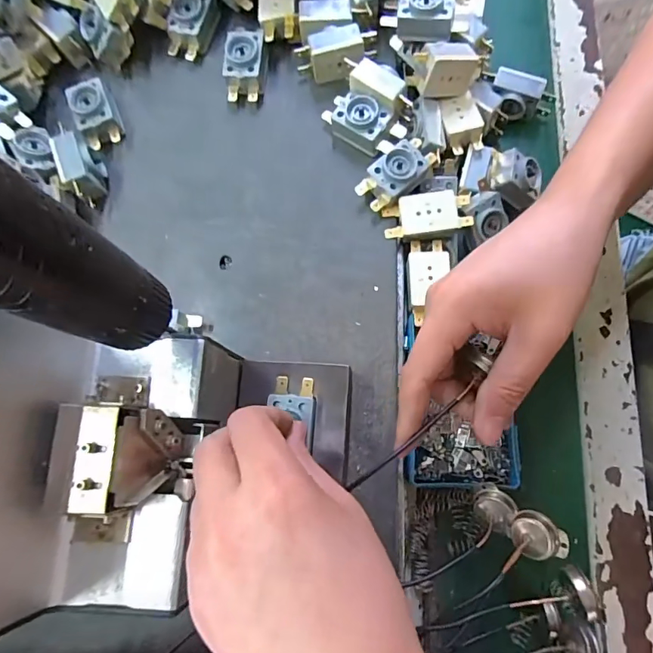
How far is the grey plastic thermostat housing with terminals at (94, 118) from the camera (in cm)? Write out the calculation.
Edge pixels: (78, 82), (101, 149)
True span ≈ 5.1 cm
Span in pixels = √((101 − 78)² + (149 − 82)²) = 71 px
Focal length ≈ 450 px
Depth = focal length × true span / span in pixels = 450 × 5.1 / 71 = 32.3 cm
